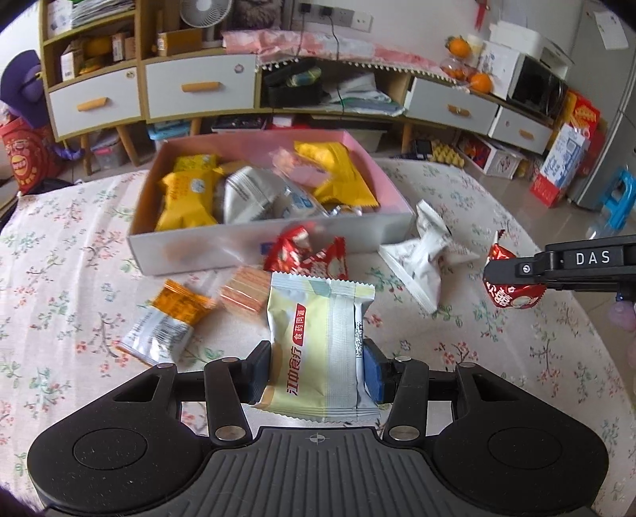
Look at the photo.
Input: Of the crumpled white packet at (427, 253) and the pale green-and-white packet at (318, 337), which is a longer way from the camera?
Output: the crumpled white packet
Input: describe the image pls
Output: A black gripper is at a round table with a floral cloth, wrapped sweets and an open box, with drawers and shelves in the room behind.
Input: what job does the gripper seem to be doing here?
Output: It seems to be picking up wrapped snacks from the table, maybe to sort or pack them.
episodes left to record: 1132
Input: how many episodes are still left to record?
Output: 1132 episodes
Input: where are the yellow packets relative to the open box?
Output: The yellow packets are in the open box.
